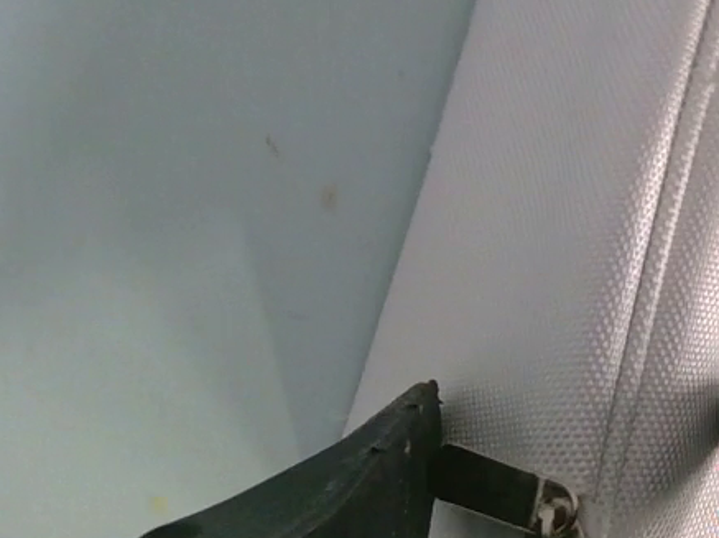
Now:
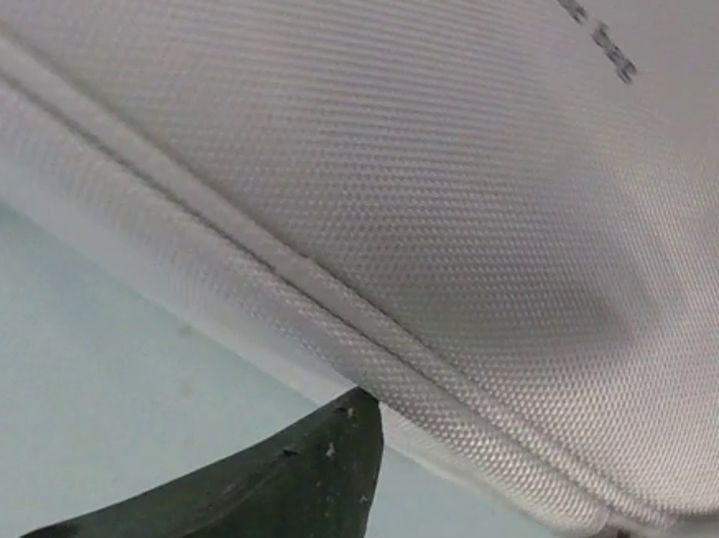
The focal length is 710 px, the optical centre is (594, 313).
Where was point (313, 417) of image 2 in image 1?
on the gripper
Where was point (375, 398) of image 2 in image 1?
on the gripper
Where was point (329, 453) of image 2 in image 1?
on the gripper
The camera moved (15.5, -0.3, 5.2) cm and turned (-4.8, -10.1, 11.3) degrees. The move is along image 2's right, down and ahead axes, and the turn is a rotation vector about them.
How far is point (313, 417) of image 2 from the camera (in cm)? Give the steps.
Same point in image 1: it moves with the camera, so can't triangulate
Depth by eye ~ 12.2 cm
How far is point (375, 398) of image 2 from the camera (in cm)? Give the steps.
Same point in image 1: it moves with the camera, so can't triangulate
Depth by eye ~ 13.4 cm
